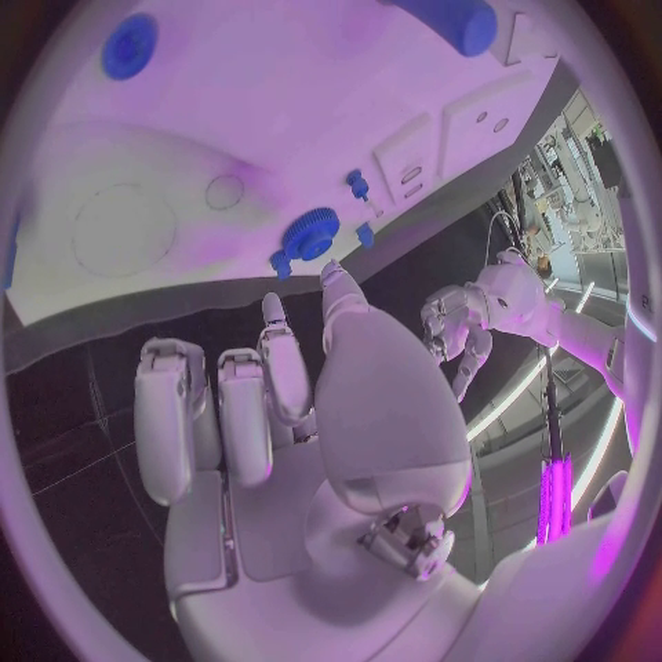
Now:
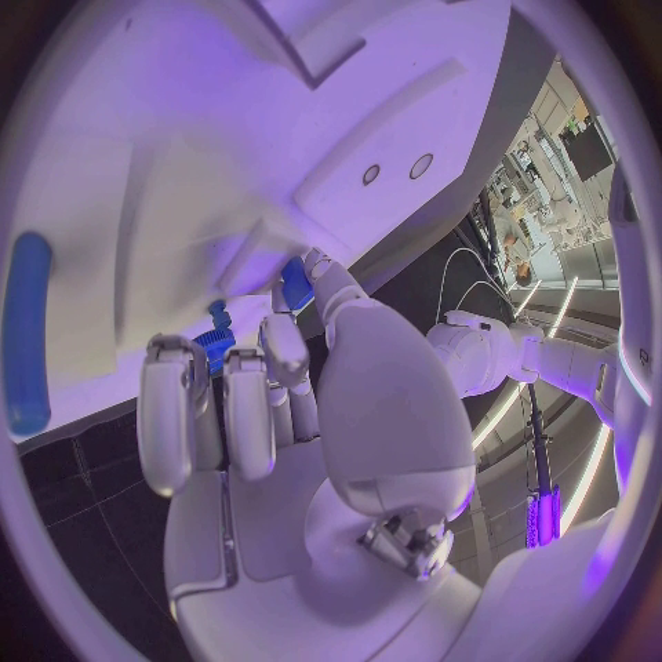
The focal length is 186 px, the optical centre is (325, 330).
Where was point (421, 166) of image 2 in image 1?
[499, 124]
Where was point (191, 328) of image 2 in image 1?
[323, 189]
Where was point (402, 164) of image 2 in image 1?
[493, 118]
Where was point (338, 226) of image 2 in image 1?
[450, 146]
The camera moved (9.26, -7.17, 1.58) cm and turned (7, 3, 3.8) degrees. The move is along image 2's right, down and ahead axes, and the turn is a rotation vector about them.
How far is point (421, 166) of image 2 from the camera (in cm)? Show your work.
Same point in image 1: (499, 124)
Lens distortion: too large to triangulate
Depth ≈ 10.8 cm
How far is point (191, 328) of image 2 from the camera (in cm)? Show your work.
Same point in image 1: (323, 189)
Lens distortion: too large to triangulate
Depth ≈ 12.5 cm
